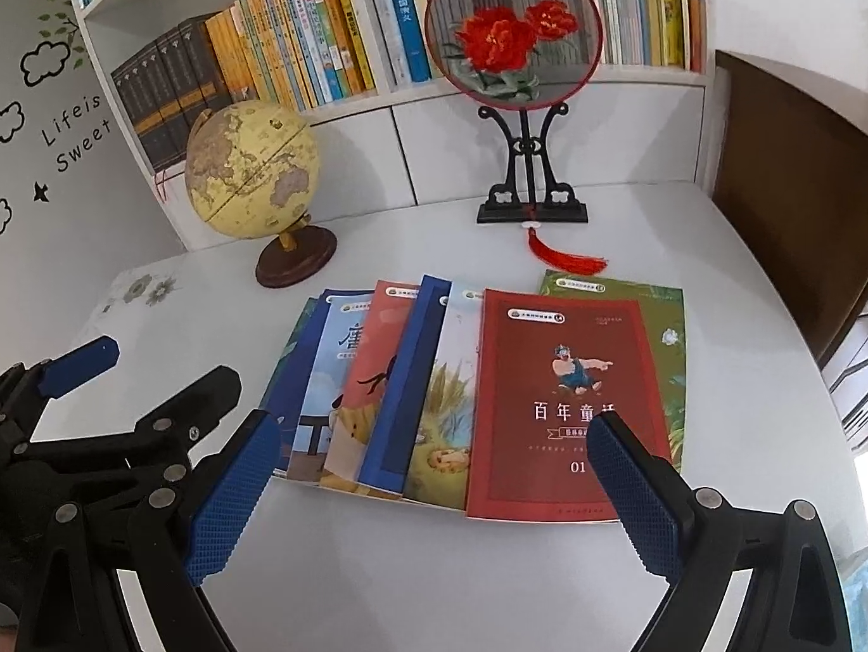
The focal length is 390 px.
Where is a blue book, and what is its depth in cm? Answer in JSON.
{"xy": [387, 455], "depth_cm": 28.9}
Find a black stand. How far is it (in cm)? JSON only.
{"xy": [559, 206], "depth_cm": 52.6}
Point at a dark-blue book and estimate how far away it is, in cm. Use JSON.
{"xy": [285, 395], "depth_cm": 36.8}
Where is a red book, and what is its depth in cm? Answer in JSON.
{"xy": [556, 358], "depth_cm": 34.7}
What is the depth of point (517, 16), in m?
0.349
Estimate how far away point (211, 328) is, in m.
0.528
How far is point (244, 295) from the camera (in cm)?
56.9
